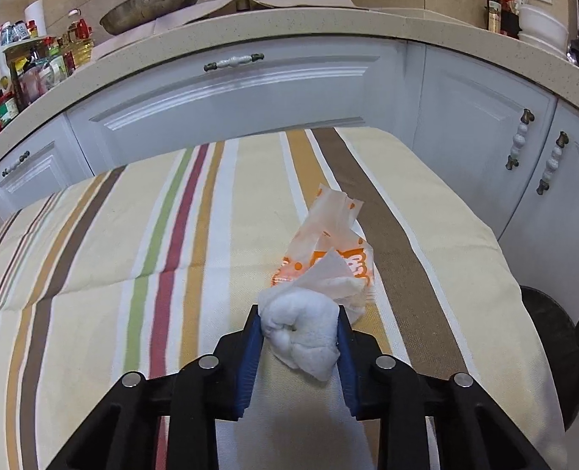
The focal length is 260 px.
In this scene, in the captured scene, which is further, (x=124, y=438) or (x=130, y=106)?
(x=130, y=106)

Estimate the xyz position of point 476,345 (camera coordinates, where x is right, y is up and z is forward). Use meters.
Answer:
(0.102, -0.059, 0.106)

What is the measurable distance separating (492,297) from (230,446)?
0.169m

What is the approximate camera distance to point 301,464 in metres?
0.080

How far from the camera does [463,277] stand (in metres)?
0.138

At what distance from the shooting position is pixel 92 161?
0.464 metres

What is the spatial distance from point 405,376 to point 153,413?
0.264 feet

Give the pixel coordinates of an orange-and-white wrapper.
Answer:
[332, 247]

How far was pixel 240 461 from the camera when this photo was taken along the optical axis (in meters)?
0.082

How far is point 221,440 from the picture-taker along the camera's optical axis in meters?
0.090

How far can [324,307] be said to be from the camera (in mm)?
103

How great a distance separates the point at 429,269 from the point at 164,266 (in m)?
0.178

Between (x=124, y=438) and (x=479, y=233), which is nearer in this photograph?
(x=124, y=438)

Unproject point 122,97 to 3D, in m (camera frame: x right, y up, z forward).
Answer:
(-0.344, 0.286, 0.401)

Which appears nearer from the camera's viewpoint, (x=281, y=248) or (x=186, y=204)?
(x=281, y=248)

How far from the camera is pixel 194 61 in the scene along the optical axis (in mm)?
403

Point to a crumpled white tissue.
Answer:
[302,336]

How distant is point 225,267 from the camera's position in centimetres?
16.3

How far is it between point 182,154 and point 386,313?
0.957ft

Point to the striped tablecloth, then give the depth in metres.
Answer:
[107,251], 0.187 metres
